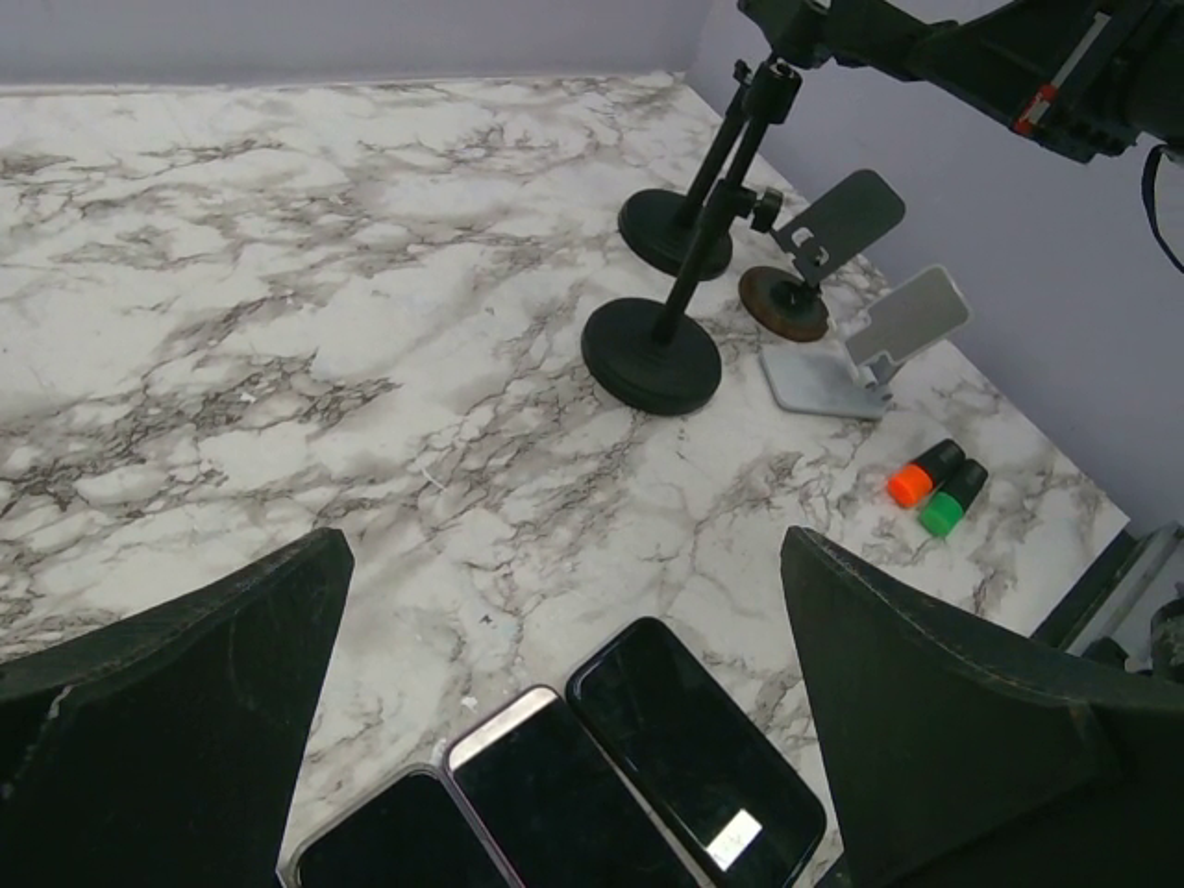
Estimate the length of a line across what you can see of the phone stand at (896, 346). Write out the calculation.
Actual size ≈ 15.7 cm
Edges: (779, 403), (971, 311)
Size in pixels = √((971 − 779)² + (403 − 311)²) = 213 px
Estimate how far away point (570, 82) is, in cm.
79.7
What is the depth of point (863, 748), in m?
0.106
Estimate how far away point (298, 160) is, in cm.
56.9
